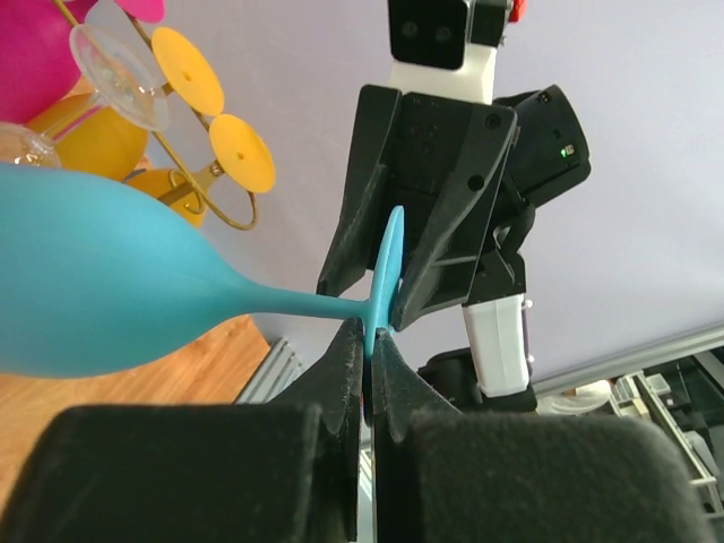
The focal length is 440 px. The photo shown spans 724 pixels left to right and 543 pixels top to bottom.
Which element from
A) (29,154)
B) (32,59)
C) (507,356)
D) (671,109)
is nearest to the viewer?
(29,154)

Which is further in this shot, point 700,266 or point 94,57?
point 700,266

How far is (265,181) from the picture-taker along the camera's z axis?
1.317 ft

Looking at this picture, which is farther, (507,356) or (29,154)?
(507,356)

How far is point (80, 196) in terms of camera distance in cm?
14.4

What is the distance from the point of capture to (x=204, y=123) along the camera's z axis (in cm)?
36.6

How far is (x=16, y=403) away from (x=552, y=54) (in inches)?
32.70

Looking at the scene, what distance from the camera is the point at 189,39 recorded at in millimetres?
744

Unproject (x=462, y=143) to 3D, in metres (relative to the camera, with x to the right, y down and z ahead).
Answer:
(0.049, -0.070, 0.232)

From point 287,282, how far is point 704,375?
514.9cm

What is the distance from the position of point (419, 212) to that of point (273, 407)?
8.49 inches

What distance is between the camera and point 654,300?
790mm

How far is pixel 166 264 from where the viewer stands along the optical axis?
14.4cm

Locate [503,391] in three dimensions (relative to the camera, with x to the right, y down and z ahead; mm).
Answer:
(154, 133, 502)

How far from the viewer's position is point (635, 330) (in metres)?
0.818

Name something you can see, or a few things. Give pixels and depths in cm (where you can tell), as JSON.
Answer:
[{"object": "clear glass", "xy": [113, 74]}, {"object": "blue balloon", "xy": [102, 283], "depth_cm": 13.5}]

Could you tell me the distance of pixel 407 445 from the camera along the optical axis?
1.50 inches

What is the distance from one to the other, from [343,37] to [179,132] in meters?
0.347
